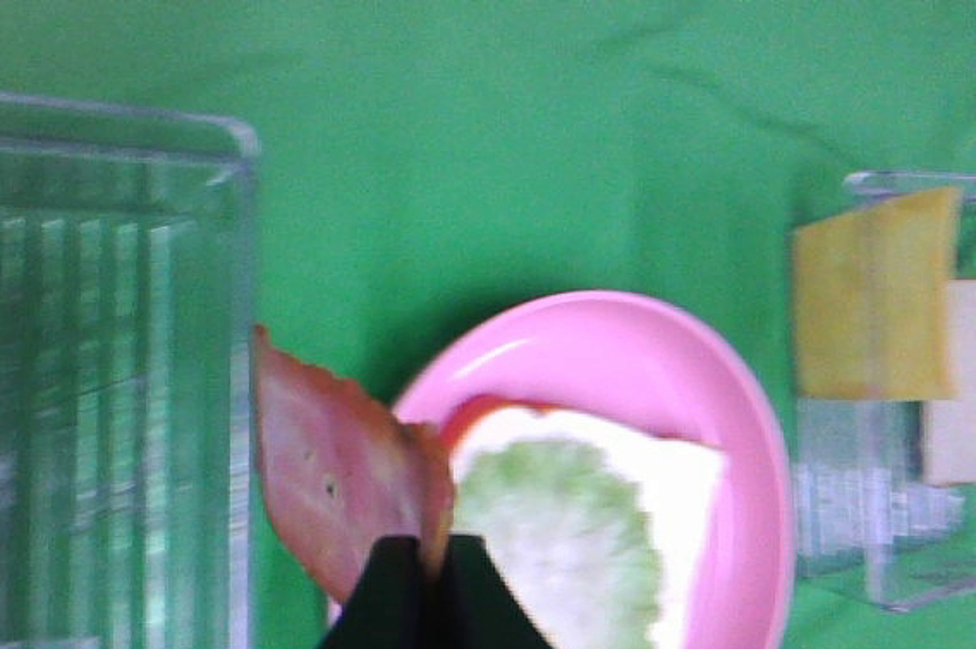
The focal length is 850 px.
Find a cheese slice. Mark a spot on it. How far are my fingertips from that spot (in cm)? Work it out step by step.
Where the fingertips would meet: pixel (422, 597), depth ≈ 12.1 cm
Cheese slice: pixel (870, 266), depth ≈ 38.7 cm
Ahead = object depth − fingertip depth = 38.7 − 12.1 = 26.6 cm
Right of the fingertips ≈ 20.2 cm
Down from the fingertips ≈ -8.1 cm
Total distance = √(ahead² + right² + down²) = √(26.6² + 20.2² + (-8.1)²) = 34.4 cm
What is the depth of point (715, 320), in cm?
38.5
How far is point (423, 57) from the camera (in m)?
0.317
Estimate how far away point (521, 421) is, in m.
0.312
